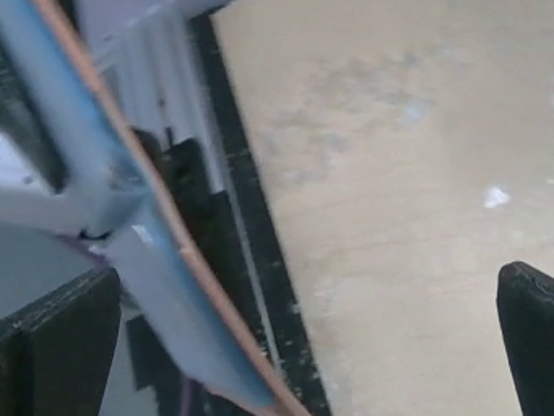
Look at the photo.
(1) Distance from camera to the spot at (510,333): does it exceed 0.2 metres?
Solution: nope
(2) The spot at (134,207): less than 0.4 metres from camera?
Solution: yep
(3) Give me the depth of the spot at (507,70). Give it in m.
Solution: 0.515 metres
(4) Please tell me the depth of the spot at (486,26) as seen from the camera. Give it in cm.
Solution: 53.9 centimetres
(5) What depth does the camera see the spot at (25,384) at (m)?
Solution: 0.102 metres
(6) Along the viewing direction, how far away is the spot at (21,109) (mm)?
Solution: 177 millimetres
